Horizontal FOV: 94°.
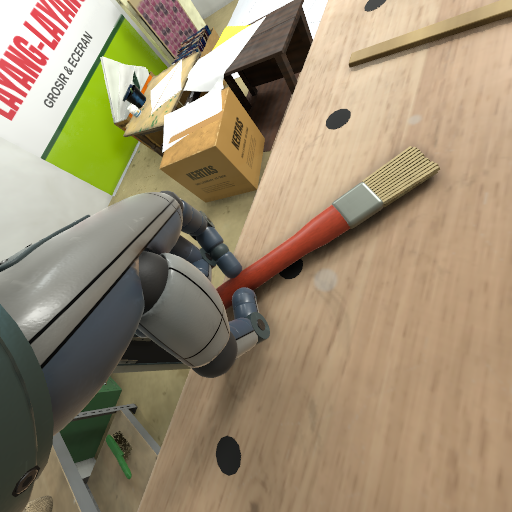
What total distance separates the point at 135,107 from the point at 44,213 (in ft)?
4.400

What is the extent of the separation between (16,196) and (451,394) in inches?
116.42

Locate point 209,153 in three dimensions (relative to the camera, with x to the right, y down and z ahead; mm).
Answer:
(-237, -521, 1212)

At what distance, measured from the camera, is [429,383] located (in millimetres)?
105

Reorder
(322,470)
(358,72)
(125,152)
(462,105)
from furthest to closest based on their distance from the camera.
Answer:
1. (125,152)
2. (358,72)
3. (462,105)
4. (322,470)

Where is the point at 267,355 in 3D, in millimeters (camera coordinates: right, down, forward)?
(7, 62, 149)

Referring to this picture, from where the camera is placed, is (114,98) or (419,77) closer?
(419,77)

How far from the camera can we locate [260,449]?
0.437 ft

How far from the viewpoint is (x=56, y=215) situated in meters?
2.286

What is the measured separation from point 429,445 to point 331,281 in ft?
0.269

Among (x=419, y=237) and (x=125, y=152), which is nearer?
(x=419, y=237)

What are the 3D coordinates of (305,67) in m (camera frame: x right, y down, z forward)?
(0.046, -0.177, 0.224)

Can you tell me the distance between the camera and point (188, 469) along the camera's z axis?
0.498ft

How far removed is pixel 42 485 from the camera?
90.4 cm

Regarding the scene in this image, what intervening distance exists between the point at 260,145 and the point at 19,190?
214.7 cm

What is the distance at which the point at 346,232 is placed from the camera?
0.149 meters

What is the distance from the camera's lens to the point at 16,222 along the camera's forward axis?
2.080 m

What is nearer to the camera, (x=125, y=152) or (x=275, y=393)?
(x=275, y=393)

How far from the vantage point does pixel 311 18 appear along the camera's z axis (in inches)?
69.37

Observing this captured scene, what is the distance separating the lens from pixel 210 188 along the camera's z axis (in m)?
1.515

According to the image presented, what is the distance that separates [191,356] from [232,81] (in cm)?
194.5

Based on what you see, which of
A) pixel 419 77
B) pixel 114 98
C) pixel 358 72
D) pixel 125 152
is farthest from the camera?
pixel 125 152

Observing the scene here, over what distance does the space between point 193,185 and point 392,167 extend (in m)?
1.503
